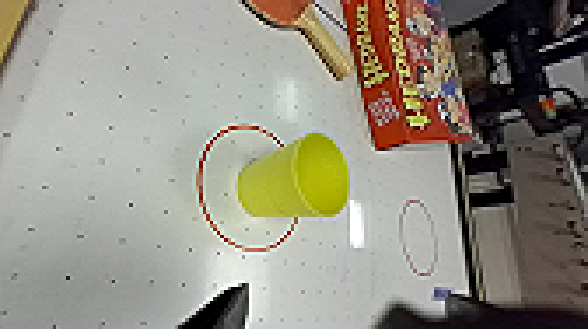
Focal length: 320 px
Q1. Check whether the width of the cup at 292,176 is under 3 centimetres.
A1. No.

Q2. Need to know how long the cup at 292,176 is before moving on.
A2. Around 9.8 centimetres.

